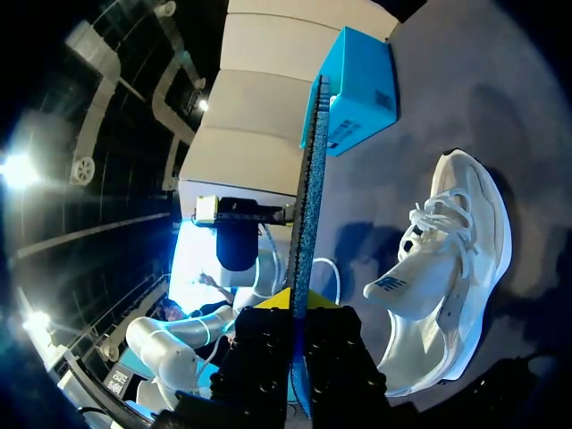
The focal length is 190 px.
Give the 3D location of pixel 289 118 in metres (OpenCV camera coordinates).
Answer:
(-0.104, -1.115, 1.853)

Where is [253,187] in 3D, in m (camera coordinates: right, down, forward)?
(-0.426, -0.308, 1.723)

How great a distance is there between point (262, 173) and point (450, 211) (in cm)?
175.8

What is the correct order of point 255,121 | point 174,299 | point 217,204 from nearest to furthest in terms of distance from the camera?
point 217,204, point 174,299, point 255,121

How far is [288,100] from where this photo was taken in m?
1.83

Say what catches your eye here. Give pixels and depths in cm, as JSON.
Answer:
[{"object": "insole", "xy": [307, 197], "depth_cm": 7.7}, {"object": "shoe", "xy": [447, 267], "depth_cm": 11.1}]

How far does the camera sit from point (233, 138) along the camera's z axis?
1768 millimetres

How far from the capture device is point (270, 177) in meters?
1.78

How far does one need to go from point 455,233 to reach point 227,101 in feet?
7.51

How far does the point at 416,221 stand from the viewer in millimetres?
162

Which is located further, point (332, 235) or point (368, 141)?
point (332, 235)

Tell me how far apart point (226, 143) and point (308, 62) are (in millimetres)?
1309

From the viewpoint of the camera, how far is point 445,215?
0.451 ft

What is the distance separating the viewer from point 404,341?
161 millimetres

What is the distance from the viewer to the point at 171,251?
4.88 m

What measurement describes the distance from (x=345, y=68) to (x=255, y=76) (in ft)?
6.85

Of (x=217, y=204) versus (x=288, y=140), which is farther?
(x=288, y=140)

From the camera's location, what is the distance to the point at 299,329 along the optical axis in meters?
0.08
